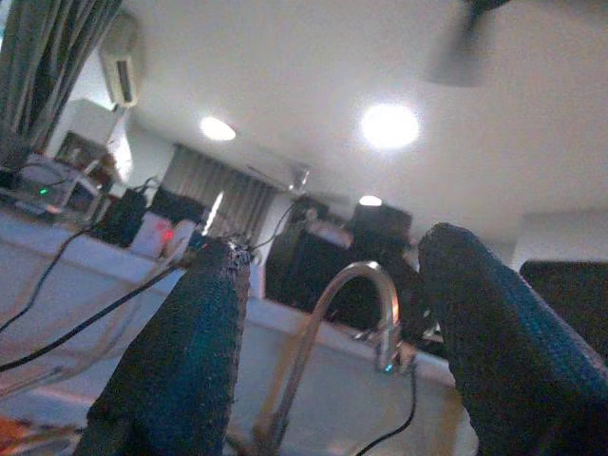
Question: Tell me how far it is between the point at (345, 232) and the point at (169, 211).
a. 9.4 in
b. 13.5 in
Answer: b. 13.5 in

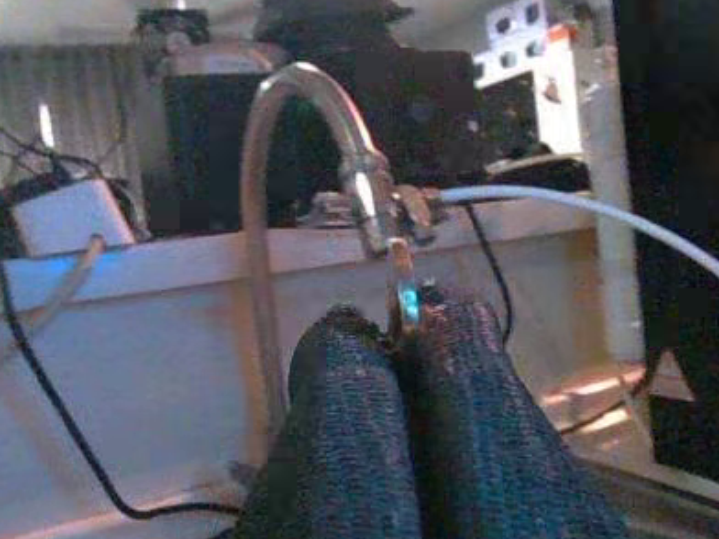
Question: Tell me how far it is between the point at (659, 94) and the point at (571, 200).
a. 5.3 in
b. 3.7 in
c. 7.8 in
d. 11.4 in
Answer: c. 7.8 in

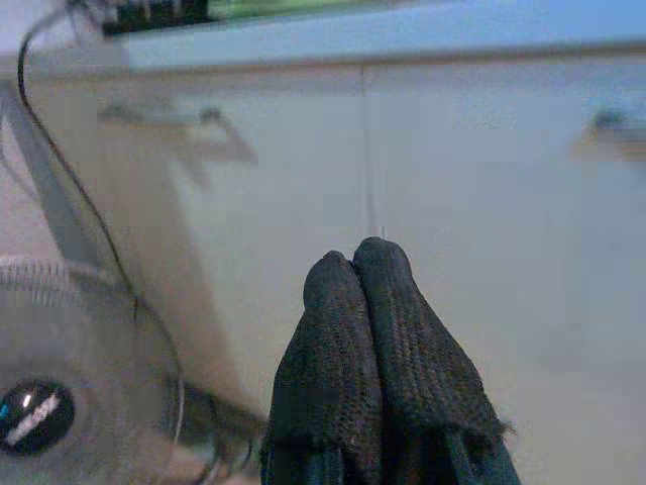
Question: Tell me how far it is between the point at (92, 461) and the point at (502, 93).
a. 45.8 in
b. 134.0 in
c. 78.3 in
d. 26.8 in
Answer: d. 26.8 in

